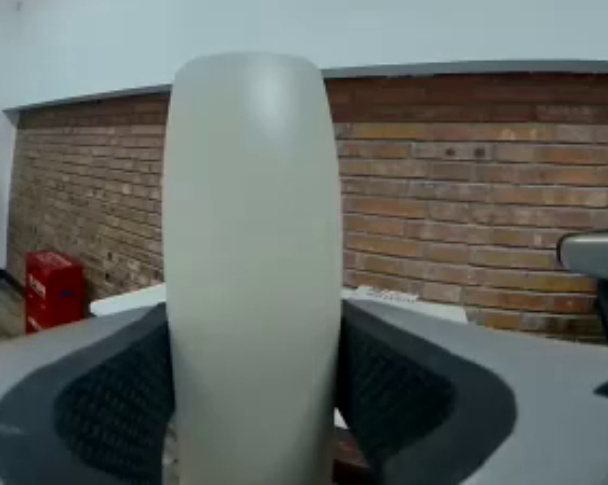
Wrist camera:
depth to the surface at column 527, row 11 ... 64.0 cm
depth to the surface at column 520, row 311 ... 90.8 cm
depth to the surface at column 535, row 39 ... 65.2 cm
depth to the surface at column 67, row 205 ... 165.2 cm
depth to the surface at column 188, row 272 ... 8.0 cm
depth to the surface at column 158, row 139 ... 131.0 cm
